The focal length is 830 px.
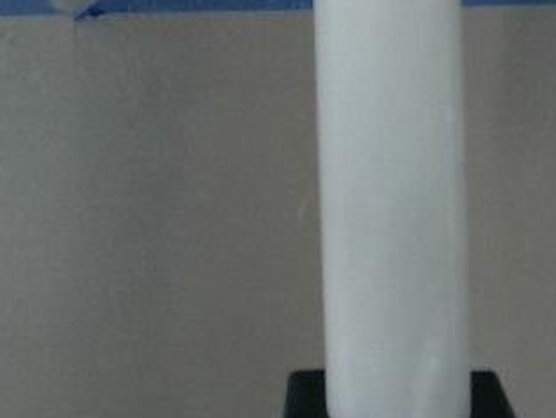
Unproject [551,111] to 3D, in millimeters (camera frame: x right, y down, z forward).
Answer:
(74, -26, 217)

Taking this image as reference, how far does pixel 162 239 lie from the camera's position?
0.240 m

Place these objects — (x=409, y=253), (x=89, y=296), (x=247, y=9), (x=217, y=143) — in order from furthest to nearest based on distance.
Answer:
(x=89, y=296) → (x=217, y=143) → (x=247, y=9) → (x=409, y=253)

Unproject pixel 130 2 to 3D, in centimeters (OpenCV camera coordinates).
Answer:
(-3.6, -5.1, 20.3)

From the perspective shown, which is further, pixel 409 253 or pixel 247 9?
pixel 247 9

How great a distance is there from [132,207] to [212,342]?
0.173ft

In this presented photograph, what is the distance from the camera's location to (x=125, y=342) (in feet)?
0.856

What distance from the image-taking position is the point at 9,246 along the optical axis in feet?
0.793

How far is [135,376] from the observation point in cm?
26.8

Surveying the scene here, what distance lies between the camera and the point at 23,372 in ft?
0.875

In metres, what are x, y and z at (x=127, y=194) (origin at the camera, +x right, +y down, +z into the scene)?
(-0.042, -0.004, 0.232)

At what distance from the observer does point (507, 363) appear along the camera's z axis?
26.5 centimetres

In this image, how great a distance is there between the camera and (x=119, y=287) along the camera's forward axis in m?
0.250

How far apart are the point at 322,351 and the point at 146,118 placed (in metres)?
0.094

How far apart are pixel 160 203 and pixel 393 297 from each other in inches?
4.57

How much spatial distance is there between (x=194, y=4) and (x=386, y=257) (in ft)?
0.330

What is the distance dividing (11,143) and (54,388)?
87 millimetres

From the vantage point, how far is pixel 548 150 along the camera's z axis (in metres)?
0.224

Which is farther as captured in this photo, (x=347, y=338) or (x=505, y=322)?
(x=505, y=322)

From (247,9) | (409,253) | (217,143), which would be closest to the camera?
(409,253)

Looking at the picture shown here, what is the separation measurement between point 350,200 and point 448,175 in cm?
1.6

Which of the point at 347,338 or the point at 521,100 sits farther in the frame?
the point at 521,100

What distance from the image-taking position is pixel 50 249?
0.242 meters
